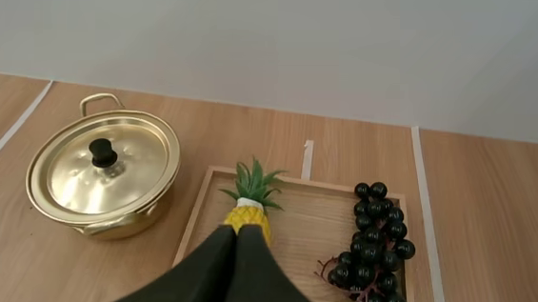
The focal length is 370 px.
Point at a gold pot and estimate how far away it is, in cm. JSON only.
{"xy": [101, 176], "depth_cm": 41.2}
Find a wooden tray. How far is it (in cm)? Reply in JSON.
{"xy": [314, 227], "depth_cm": 45.7}
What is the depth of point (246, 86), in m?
0.580
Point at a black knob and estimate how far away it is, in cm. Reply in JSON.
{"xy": [103, 154], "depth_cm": 41.1}
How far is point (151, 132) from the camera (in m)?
0.469
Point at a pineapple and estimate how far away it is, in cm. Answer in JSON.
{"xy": [253, 189], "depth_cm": 43.2}
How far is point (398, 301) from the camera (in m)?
0.363
